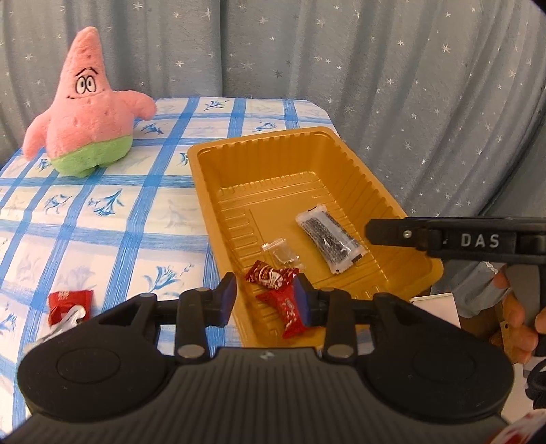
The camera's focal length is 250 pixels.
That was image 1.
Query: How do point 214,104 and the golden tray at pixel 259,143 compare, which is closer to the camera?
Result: The golden tray at pixel 259,143.
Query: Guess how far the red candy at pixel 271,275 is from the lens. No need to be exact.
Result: 10 inches.
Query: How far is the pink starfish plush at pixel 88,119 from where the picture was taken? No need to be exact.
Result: 11 inches.
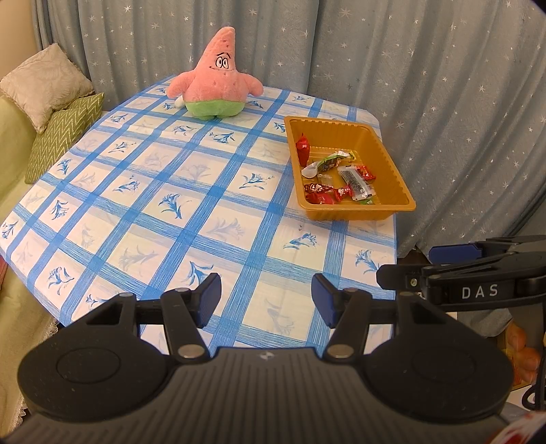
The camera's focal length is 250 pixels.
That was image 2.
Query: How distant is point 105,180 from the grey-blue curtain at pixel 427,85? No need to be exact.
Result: 41 inches.
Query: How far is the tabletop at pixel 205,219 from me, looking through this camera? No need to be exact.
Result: 17 inches.
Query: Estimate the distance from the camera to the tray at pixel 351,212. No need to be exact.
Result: 16 inches.
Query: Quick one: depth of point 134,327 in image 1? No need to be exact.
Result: 3 inches.
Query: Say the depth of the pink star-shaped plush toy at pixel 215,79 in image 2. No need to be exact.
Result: 21 inches.
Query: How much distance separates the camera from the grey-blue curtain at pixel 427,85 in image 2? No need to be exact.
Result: 27 inches.
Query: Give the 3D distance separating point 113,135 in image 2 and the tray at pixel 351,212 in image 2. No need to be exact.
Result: 24 inches.
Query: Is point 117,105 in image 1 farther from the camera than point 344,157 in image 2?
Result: No.
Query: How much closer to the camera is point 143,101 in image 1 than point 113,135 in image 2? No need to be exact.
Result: 8 inches.
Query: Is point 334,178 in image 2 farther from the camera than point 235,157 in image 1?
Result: Yes.
